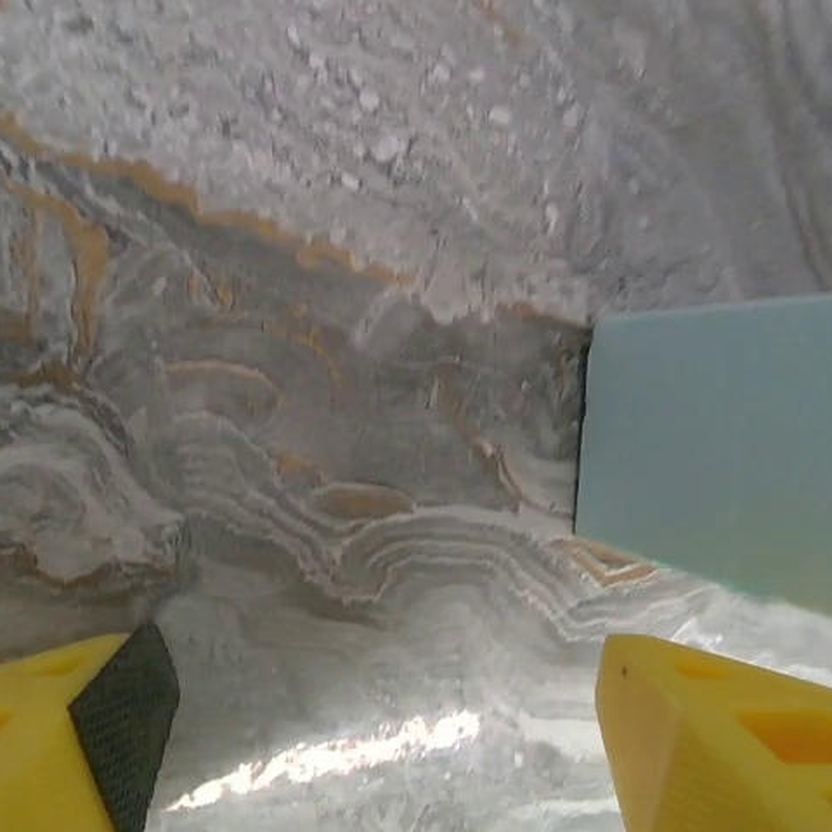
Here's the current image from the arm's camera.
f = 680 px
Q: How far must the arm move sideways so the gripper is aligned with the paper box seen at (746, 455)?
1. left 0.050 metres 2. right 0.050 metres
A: 2.
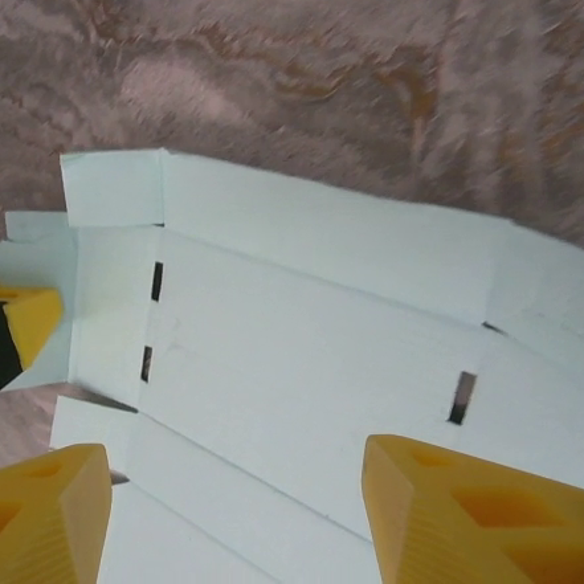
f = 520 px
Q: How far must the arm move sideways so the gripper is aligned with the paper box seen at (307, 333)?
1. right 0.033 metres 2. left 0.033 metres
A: 1.
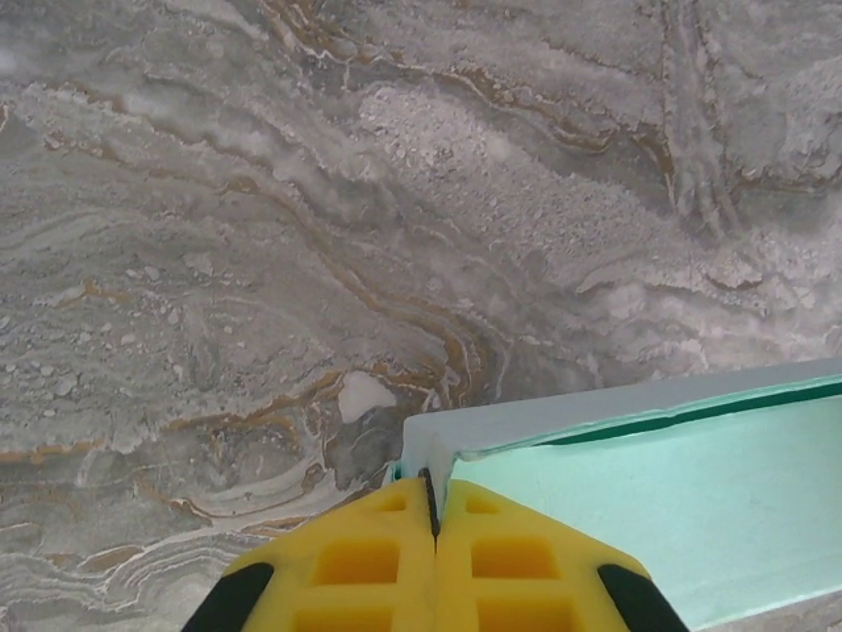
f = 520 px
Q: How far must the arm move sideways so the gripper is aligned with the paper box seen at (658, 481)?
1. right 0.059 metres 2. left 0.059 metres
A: 1.
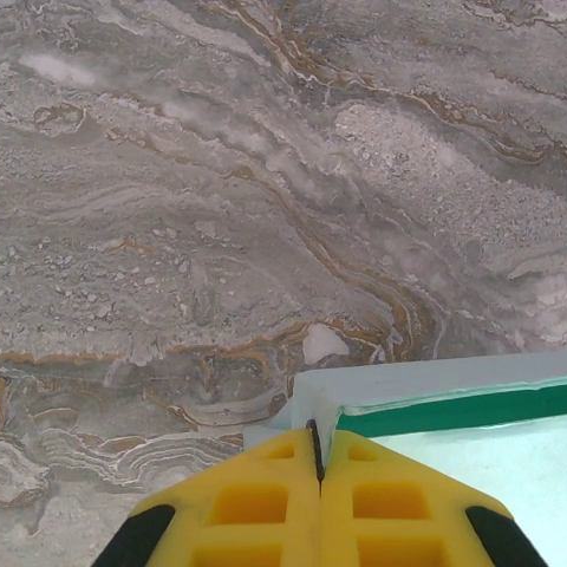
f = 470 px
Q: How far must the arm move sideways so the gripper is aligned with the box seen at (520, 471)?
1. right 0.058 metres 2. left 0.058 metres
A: 1.
